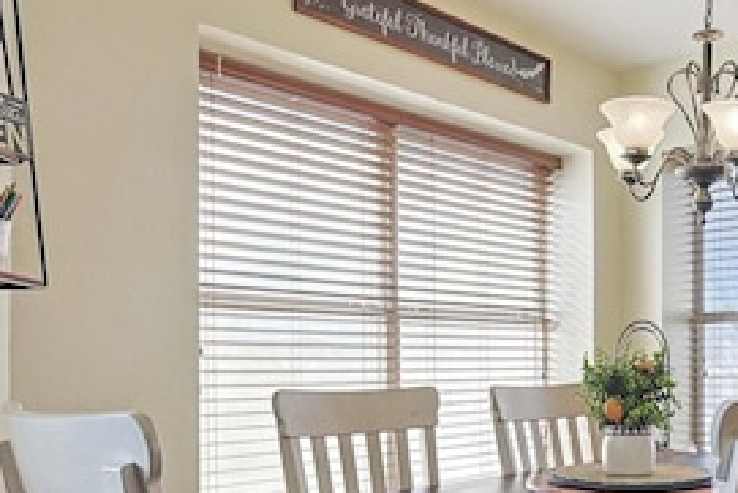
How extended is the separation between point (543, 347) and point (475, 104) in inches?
46.7

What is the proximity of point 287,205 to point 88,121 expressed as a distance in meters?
0.75

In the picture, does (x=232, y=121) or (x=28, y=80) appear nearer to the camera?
(x=28, y=80)

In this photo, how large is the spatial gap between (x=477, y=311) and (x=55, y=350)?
178 cm

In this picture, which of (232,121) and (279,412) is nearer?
(279,412)

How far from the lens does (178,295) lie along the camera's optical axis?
2511mm

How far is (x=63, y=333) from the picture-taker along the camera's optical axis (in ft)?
7.47

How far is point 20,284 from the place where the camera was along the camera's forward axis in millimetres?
1972

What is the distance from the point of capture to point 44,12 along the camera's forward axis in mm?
2351

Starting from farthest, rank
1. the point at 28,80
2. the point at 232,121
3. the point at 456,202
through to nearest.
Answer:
the point at 456,202 > the point at 232,121 > the point at 28,80

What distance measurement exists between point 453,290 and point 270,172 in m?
0.93

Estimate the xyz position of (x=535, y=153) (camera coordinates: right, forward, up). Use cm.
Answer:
(78, 382, 42)

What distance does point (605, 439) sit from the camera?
2.02 meters

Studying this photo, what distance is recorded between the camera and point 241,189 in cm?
286

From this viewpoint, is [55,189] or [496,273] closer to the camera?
[55,189]

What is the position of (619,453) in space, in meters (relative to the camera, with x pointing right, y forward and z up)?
(0.64, 1.98, -0.53)

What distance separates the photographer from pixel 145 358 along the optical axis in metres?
2.41

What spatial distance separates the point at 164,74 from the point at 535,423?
1.50 meters

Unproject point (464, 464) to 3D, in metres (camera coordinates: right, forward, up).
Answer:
(0.40, 3.31, -0.91)

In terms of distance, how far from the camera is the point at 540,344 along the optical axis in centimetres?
379

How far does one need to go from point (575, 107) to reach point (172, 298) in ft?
6.97

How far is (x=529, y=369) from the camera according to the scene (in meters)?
3.72

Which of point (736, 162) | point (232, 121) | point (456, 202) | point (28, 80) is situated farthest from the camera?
point (456, 202)
